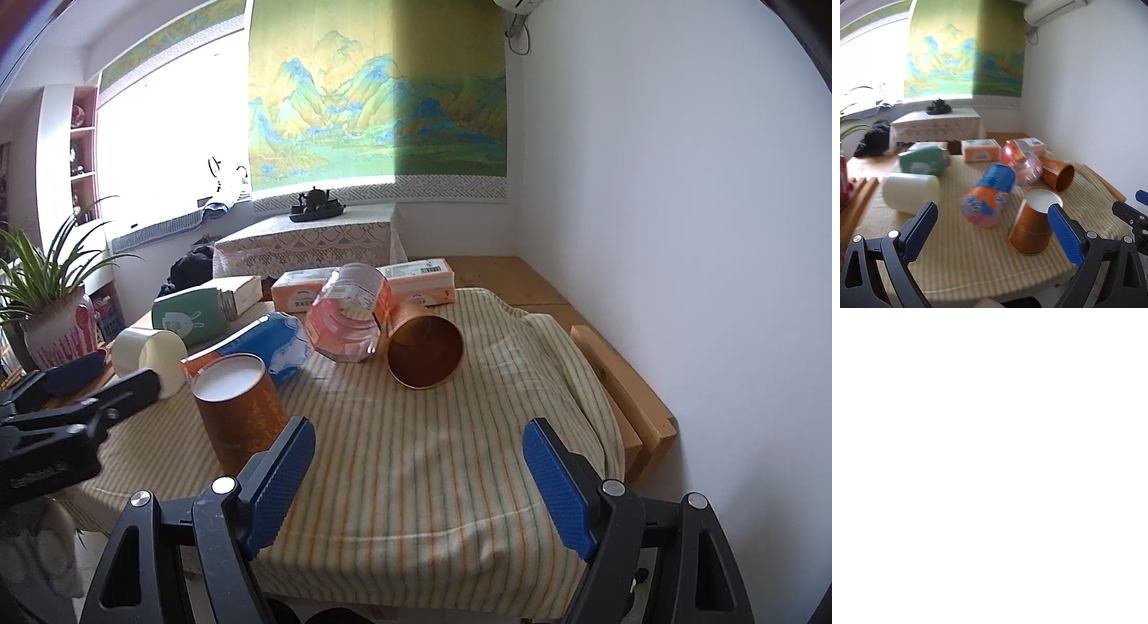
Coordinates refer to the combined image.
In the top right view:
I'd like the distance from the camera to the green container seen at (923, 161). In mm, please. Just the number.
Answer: 297
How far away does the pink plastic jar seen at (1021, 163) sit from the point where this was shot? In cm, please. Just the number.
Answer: 31.6
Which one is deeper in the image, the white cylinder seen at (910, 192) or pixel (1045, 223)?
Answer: white cylinder seen at (910, 192)
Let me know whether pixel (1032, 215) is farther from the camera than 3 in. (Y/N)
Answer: Y
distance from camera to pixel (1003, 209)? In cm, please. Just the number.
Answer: 26.7
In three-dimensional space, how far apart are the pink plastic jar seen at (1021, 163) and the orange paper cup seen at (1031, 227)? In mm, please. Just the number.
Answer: 172
